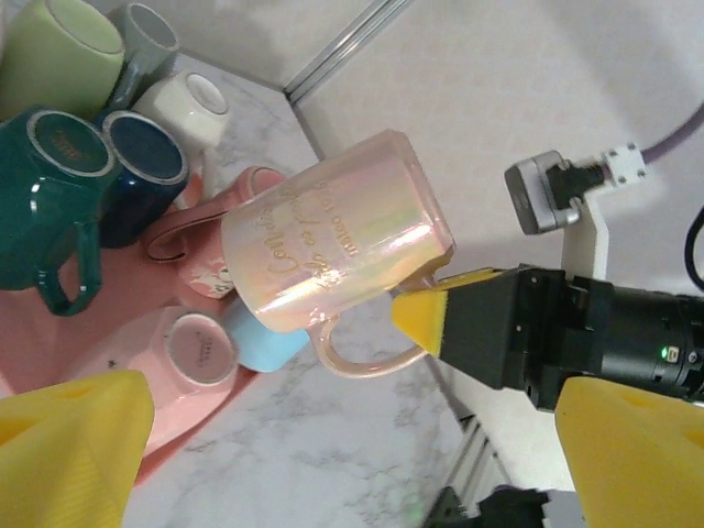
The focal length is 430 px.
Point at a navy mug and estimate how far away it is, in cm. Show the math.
Position in the image: (152, 178)
Opposite edges: (143, 116), (144, 229)
Size in pixels = sqrt((144 - 143)^2 + (229 - 116)^2) = 113 px
Real size: about 9.2 cm
Distance from the camera = focal length * real size / size in pixels = 430 * 9.2 / 113 = 35.0 cm
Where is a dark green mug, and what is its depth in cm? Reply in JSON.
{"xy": [59, 167], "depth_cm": 23.8}
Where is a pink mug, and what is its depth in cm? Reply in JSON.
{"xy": [169, 242], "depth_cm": 38.9}
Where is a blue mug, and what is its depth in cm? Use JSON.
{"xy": [265, 349], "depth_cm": 39.7}
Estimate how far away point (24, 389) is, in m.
0.270
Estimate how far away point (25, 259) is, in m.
0.270
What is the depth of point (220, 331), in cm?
27.2
